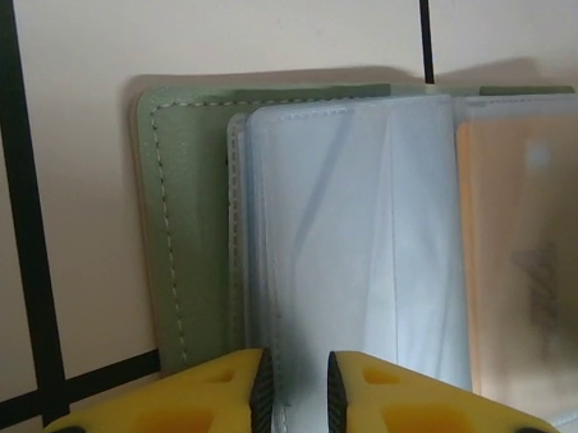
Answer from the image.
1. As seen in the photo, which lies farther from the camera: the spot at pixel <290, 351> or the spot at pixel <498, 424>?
The spot at pixel <290, 351>
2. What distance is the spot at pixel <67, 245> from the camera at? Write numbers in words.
Eight centimetres
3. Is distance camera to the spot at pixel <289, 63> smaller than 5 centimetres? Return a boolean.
False
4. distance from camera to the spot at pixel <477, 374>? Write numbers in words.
Thirteen centimetres
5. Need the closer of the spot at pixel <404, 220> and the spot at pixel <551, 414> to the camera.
The spot at pixel <404, 220>
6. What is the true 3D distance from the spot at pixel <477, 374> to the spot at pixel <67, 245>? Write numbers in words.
Ten centimetres
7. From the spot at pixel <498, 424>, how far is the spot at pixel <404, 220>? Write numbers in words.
Five centimetres
